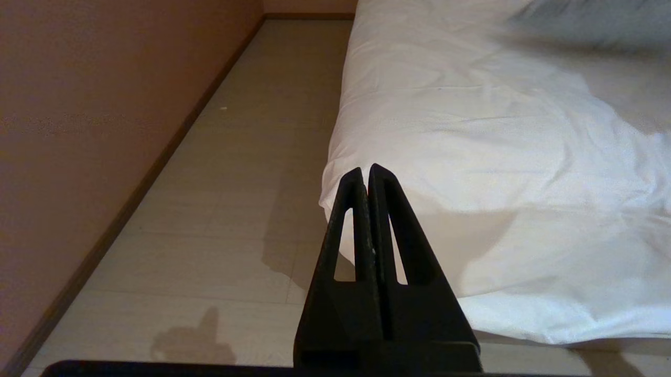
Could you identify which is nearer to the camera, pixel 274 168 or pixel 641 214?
pixel 641 214

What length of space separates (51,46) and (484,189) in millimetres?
993

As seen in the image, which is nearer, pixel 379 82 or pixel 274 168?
pixel 379 82

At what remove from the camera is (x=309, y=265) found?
3.142 ft

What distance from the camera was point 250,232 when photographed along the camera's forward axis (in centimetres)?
103.3

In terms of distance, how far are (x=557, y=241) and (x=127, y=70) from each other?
3.899 ft

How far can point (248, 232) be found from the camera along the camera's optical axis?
1.036 meters

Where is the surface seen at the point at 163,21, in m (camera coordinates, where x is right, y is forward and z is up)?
(-0.615, 1.186, 0.613)

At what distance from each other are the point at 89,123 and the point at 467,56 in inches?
37.63

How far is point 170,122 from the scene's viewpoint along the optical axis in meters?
1.265

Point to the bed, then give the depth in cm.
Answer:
[497,130], 42.4 cm

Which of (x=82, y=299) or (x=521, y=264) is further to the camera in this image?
(x=82, y=299)

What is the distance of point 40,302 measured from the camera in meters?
0.808

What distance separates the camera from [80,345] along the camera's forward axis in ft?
2.705

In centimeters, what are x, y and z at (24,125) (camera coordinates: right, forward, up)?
(-69.1, 74.1, 15.1)

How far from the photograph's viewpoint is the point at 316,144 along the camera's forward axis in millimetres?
1294

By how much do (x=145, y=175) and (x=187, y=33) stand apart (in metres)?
0.609

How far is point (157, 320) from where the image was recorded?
0.858 metres
